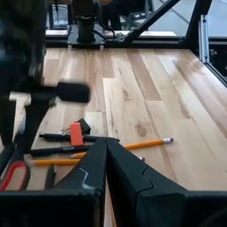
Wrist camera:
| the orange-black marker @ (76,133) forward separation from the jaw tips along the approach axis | 0.234 metres |
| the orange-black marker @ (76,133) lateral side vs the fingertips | left |
